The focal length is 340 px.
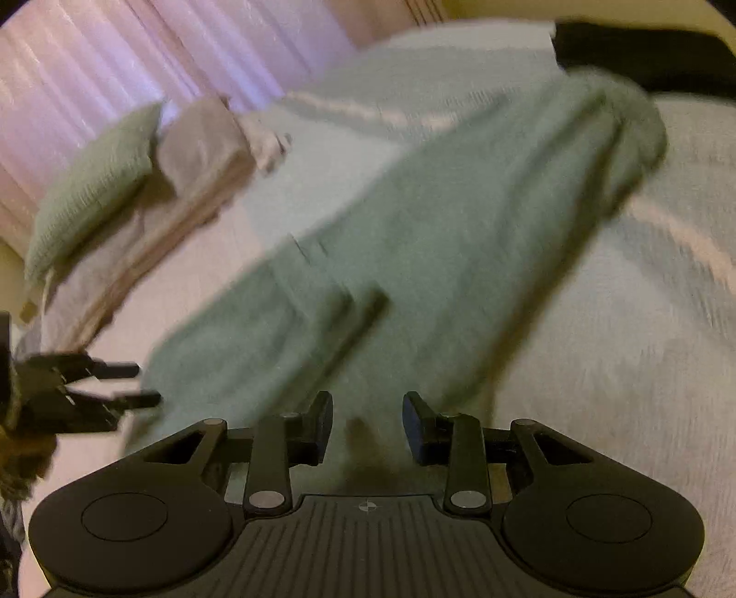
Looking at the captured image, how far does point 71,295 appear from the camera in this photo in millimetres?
580

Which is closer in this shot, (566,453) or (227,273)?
(566,453)

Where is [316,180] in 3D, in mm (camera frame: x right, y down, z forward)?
(-62, -187, 463)

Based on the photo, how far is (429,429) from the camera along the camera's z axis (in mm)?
94

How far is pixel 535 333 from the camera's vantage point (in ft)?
0.598

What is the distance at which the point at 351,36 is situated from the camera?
54.98 inches

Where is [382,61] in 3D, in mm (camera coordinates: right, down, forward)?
(62, -677, 748)

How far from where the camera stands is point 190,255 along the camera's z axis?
21.34 inches

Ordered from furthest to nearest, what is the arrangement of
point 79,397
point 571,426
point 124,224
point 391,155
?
point 124,224 > point 391,155 > point 79,397 > point 571,426

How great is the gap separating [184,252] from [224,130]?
262 millimetres

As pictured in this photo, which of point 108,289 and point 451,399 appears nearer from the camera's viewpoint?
point 451,399

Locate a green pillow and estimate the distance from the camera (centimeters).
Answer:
(92, 184), 49.8 centimeters

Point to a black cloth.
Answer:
[643,55]

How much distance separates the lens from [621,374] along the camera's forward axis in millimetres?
142

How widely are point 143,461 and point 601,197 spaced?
29.5 cm

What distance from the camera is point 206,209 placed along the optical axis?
24.17 inches

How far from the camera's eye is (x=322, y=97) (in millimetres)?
762

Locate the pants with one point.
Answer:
(460, 238)

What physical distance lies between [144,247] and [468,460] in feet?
2.360

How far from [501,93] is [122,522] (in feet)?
1.768
